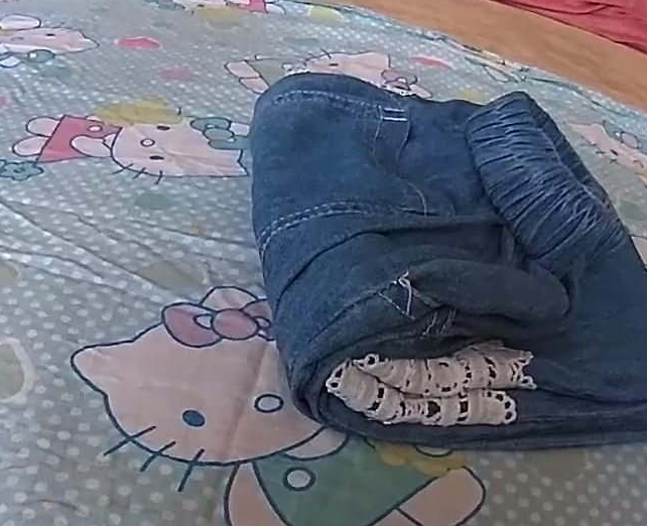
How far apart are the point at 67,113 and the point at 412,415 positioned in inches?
10.08

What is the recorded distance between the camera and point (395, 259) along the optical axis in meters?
0.178

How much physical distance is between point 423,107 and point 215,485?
0.672ft

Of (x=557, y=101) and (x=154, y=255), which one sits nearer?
(x=154, y=255)

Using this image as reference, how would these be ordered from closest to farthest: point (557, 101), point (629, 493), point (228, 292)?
point (629, 493), point (228, 292), point (557, 101)

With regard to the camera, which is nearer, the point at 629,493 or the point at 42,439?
the point at 42,439

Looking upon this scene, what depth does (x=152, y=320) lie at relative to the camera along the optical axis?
21.1 centimetres

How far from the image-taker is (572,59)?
626mm

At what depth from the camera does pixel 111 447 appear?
0.167 m

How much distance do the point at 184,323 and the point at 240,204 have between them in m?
0.084

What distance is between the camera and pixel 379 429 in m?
0.185

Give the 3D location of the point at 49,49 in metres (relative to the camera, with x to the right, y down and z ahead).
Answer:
(-0.182, -0.157, 0.387)

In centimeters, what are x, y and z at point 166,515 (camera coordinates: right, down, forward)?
(-4.2, 6.8, 15.5)

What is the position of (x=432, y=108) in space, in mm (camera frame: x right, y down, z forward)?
(54, -76, 293)

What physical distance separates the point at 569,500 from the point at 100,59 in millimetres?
372

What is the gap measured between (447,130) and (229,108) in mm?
138

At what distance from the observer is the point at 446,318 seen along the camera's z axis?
0.180 metres

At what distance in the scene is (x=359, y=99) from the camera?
28.9 cm

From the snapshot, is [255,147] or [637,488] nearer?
[637,488]

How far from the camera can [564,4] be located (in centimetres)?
78.7

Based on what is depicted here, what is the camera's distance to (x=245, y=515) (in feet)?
0.525

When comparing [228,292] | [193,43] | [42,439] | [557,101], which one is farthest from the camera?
[557,101]

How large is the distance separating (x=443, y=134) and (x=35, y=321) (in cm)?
18.9
